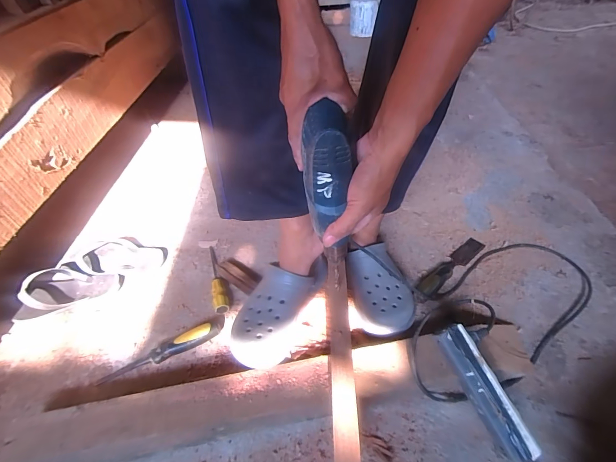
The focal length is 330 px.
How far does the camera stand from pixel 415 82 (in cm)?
31.6

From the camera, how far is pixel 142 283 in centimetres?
75.4

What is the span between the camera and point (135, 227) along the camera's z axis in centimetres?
112.6

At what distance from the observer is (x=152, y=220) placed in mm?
1205

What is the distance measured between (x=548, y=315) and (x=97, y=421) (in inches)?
32.23

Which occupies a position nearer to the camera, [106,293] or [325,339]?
[325,339]

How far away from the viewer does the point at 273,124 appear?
0.45 meters

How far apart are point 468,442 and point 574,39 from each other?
2.09 m

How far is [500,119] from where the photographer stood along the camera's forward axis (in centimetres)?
117.2

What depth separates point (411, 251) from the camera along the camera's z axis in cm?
76.3

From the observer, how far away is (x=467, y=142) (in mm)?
1062

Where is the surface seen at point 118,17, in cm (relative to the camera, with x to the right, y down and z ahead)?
(-63.1, -71.1, 108.8)

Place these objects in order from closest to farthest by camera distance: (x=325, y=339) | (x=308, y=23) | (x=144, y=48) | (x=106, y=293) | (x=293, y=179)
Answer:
1. (x=308, y=23)
2. (x=293, y=179)
3. (x=325, y=339)
4. (x=106, y=293)
5. (x=144, y=48)

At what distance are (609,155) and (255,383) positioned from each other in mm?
1265

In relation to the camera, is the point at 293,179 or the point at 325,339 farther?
the point at 325,339

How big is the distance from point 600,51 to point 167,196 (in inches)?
84.61

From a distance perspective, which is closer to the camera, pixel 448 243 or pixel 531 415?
pixel 531 415

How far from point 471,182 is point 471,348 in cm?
57.2

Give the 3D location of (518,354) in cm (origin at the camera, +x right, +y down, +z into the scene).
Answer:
(36.8, 21.6, 57.1)

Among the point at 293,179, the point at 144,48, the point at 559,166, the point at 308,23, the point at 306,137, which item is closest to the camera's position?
the point at 308,23

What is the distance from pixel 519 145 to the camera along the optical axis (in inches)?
40.63

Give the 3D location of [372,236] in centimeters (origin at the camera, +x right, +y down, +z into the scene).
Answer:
(13.2, 1.0, 66.8)

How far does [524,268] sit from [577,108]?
997 mm
